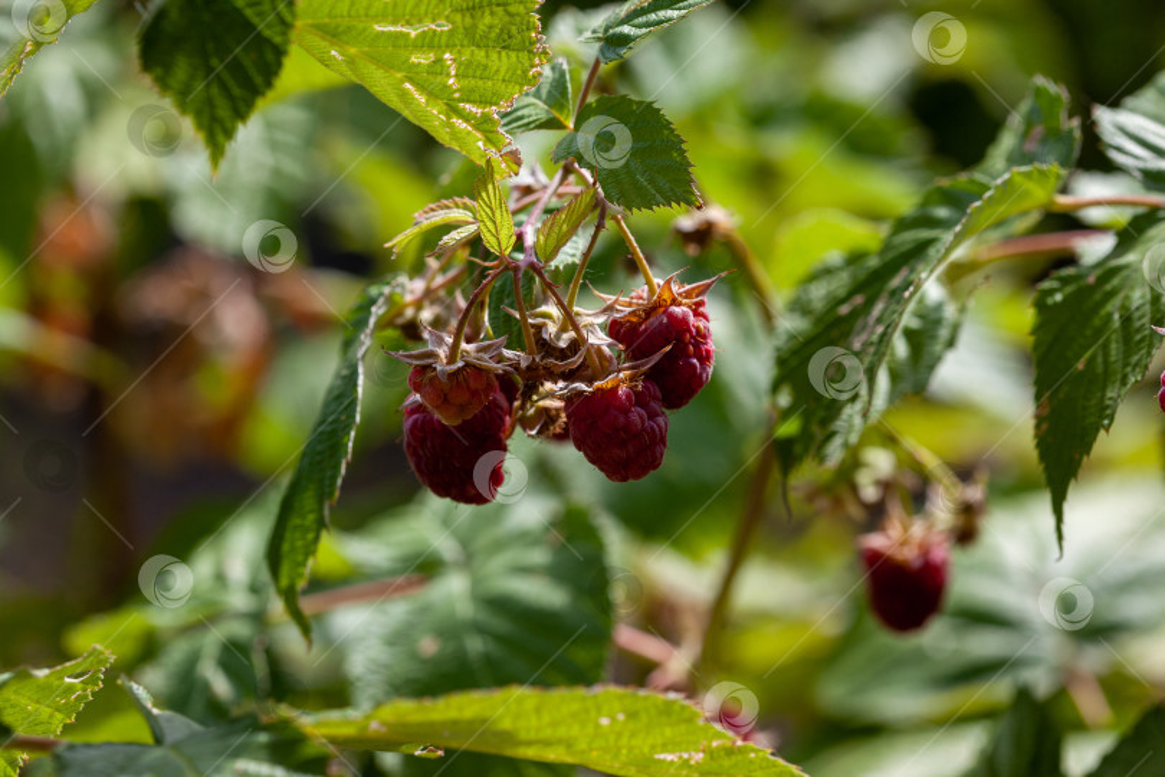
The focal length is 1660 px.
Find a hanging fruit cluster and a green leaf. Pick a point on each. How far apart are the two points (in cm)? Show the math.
Hanging fruit cluster: at (553, 347), depth: about 27.0 cm
Green leaf: at (325, 452), depth: about 28.4 cm
Difference across the image: about 4.3 cm
Depth difference = 28.4 - 27.0 = 1.4 cm
Distance = sqrt(difference across the image^2 + depth difference^2) = sqrt(4.3^2 + 1.4^2) = 4.5 cm
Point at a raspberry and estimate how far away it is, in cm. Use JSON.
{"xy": [682, 343], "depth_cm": 27.1}
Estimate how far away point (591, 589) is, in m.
0.390
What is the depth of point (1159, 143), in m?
0.322
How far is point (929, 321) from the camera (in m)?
0.333
